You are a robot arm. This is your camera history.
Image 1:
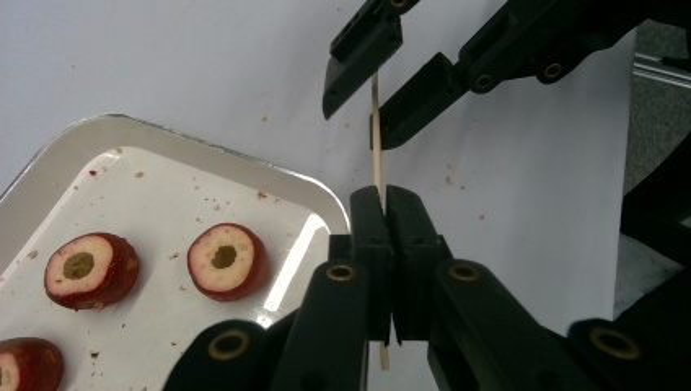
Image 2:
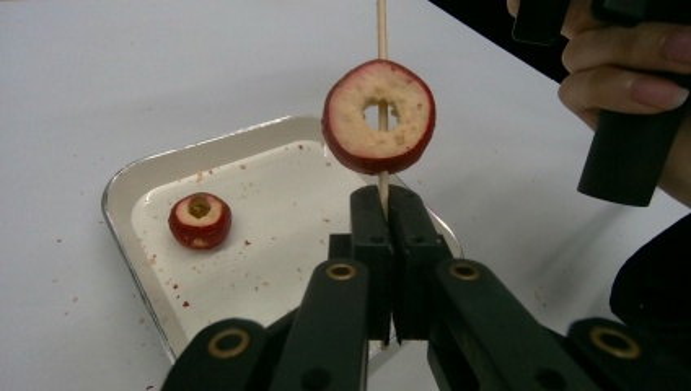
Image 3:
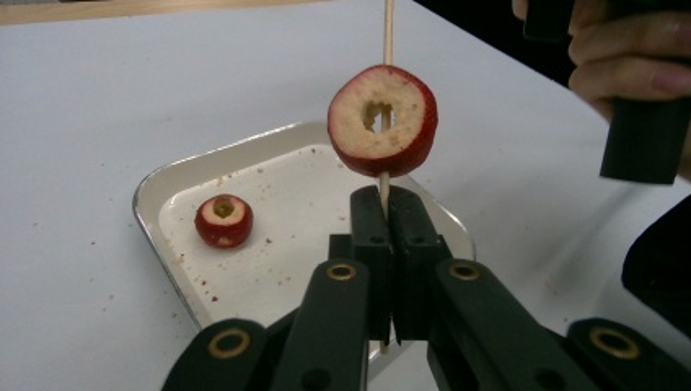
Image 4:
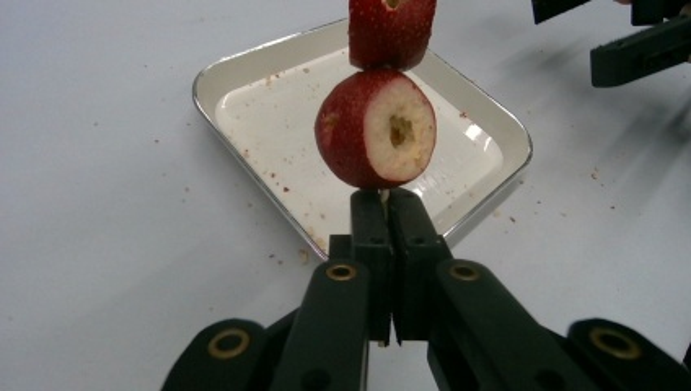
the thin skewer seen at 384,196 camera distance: 10.0 cm
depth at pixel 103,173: 16.6 cm
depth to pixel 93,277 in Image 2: 16.2 cm
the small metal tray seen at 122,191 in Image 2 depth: 18.1 cm
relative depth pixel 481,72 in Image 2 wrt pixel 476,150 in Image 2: 10.0 cm
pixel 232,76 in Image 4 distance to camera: 20.1 cm
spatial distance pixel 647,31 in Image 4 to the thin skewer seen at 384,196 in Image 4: 17.3 cm
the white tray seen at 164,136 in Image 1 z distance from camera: 16.7 cm
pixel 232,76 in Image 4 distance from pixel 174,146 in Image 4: 5.3 cm
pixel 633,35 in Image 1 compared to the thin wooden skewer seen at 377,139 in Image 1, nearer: the thin wooden skewer seen at 377,139 in Image 1
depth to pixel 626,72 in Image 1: 20.0 cm
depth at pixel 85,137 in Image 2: 21.5 cm
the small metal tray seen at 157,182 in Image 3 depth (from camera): 19.6 cm
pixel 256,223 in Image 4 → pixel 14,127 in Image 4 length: 12.9 cm
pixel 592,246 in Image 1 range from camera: 16.0 cm
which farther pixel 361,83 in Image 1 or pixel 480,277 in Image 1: pixel 361,83 in Image 1
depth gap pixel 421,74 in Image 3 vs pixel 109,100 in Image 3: 12.5 cm
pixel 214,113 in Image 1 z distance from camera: 19.2 cm
